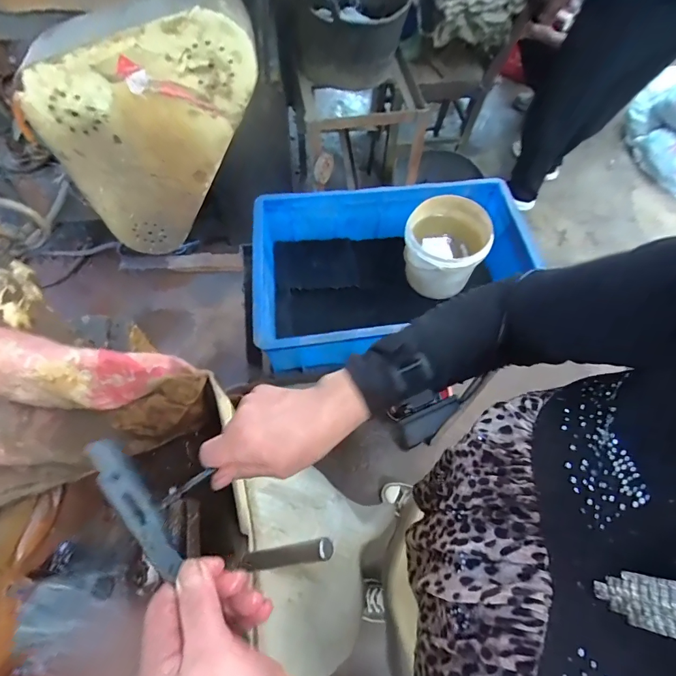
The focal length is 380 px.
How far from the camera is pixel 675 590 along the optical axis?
0.550ft

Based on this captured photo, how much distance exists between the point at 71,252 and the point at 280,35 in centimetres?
119.2

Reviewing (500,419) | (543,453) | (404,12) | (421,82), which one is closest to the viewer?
(543,453)

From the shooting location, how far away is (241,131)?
3.615 ft

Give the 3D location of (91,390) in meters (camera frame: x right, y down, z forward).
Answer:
(-0.302, 0.064, 0.469)

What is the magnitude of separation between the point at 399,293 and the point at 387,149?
4.353ft

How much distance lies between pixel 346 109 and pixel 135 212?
58.61 inches

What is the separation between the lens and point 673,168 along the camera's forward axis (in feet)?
6.632

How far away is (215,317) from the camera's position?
150.1 cm

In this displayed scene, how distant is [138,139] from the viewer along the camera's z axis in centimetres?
106.4

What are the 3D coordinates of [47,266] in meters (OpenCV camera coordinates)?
(-1.223, -0.301, 1.614)

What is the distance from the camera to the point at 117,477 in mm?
250

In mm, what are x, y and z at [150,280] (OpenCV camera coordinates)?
(-789, -240, 1610)

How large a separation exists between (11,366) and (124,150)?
0.916 metres

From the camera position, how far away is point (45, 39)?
93.3 cm

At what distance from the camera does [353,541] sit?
587 millimetres

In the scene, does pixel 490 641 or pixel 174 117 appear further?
pixel 174 117

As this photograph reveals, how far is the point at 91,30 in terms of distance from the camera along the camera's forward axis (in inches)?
36.17

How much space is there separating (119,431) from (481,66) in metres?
1.964

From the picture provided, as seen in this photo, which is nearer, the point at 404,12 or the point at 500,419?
the point at 500,419

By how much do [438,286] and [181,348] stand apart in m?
1.114

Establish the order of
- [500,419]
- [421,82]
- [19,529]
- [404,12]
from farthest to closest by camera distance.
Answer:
[421,82] → [404,12] → [19,529] → [500,419]

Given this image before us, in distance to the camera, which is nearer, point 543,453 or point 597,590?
point 597,590
